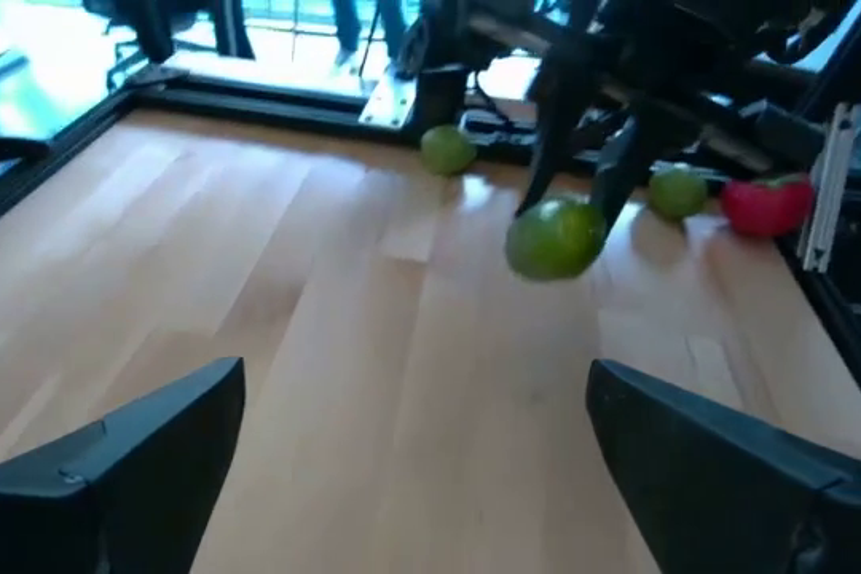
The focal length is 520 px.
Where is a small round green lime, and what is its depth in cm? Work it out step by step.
Pixel: (678, 188)
Edge pixels: (677, 165), (677, 220)
Apparent size = 220 - 165 = 55 px
Actual size ≈ 5.5 cm
Depth = focal length * actual size / apparent size = 520 * 5.5 / 55 = 52.0 cm
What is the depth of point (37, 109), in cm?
260.2
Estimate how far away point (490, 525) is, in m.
0.29
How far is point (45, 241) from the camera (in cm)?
44.8
